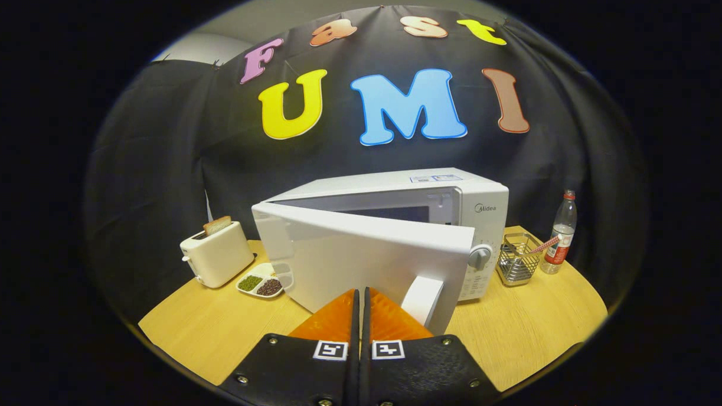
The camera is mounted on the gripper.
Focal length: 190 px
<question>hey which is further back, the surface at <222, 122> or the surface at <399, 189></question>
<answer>the surface at <222, 122></answer>
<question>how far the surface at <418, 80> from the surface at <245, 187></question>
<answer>about 80.9 centimetres</answer>
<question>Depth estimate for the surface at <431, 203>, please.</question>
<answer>about 24.5 centimetres</answer>
